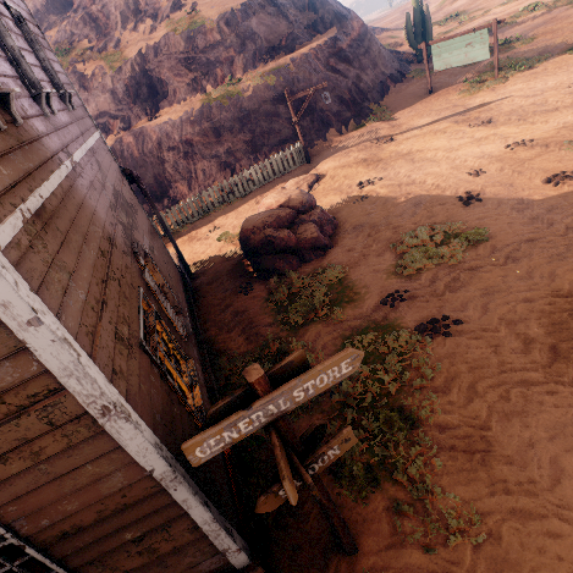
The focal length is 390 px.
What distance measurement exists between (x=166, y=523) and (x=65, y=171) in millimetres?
3985

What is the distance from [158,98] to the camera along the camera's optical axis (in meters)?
22.4

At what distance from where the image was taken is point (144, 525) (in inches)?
131

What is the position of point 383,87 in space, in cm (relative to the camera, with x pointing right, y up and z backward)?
(525, 1106, -2317)

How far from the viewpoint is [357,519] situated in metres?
5.05

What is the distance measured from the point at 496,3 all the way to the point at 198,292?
38287 mm

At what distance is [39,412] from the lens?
8.27 feet

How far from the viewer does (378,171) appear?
14474 mm

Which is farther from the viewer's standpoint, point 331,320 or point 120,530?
point 331,320

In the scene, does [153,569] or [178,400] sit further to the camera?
[178,400]

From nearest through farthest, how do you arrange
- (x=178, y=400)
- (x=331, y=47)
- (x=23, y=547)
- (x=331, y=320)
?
(x=23, y=547) → (x=178, y=400) → (x=331, y=320) → (x=331, y=47)

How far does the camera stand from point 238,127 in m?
18.9

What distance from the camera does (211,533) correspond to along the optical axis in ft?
12.0

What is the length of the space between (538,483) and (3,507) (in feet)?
18.5

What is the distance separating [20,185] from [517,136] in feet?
45.9

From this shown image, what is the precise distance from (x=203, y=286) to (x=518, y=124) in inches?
449

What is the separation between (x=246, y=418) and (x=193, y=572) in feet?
7.15

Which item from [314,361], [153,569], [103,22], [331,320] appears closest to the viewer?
[153,569]

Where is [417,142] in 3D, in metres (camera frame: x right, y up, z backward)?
(4.80, 5.35, -15.53)

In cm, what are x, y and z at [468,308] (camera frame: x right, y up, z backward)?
(333, -44, -761)

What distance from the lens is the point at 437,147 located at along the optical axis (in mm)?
14428

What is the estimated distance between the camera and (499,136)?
13.4 m

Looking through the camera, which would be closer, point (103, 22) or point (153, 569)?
point (153, 569)
